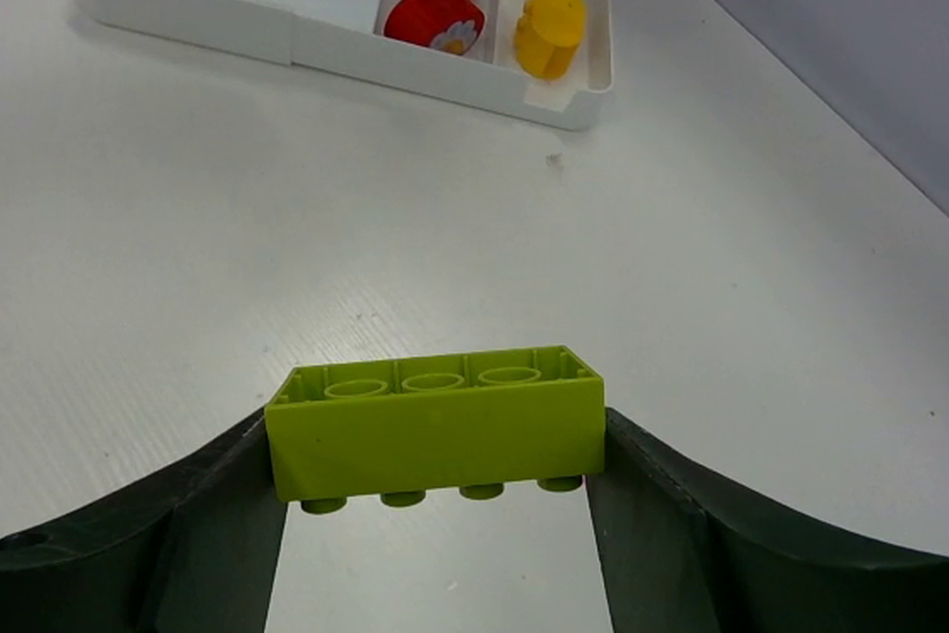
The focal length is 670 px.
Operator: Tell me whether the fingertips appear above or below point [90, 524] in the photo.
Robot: above
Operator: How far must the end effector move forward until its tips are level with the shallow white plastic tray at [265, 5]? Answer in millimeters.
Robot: 314 mm
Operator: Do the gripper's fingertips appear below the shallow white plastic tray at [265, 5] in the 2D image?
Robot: yes
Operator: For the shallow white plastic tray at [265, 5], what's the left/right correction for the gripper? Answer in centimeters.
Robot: left by 10.3 cm
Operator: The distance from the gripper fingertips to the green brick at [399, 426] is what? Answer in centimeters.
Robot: 2.6 cm
